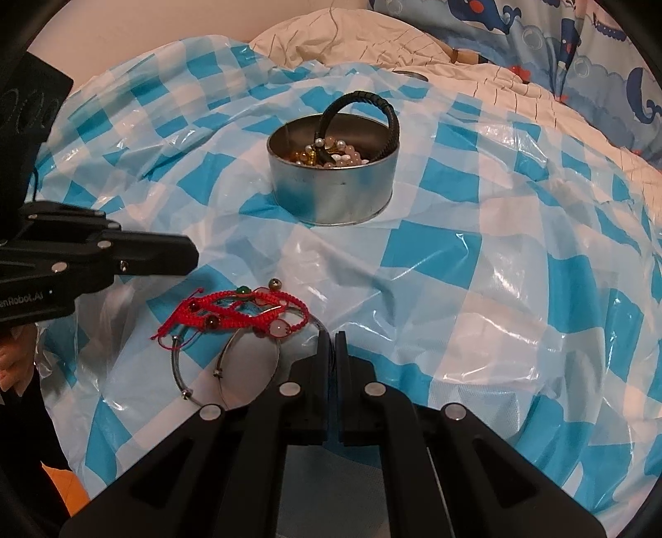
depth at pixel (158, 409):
4 inches
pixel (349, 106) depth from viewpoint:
11 inches
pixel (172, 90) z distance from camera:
11 inches
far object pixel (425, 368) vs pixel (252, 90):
pixel (252, 90)
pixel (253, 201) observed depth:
7 inches
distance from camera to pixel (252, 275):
6 inches
